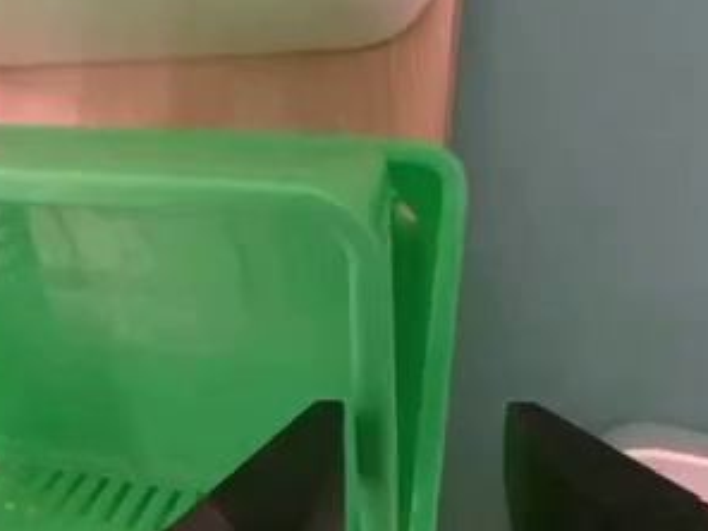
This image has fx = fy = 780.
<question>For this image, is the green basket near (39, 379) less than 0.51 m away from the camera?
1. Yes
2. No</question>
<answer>1. Yes</answer>
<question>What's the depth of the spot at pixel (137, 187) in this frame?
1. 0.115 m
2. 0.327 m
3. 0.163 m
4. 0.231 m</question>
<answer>1. 0.115 m</answer>
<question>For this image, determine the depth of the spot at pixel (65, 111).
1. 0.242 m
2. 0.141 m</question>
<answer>1. 0.242 m</answer>
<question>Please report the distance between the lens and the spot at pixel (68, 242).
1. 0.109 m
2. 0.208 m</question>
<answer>2. 0.208 m</answer>
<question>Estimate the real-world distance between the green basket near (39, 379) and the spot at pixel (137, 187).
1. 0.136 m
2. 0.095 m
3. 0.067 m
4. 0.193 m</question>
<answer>1. 0.136 m</answer>
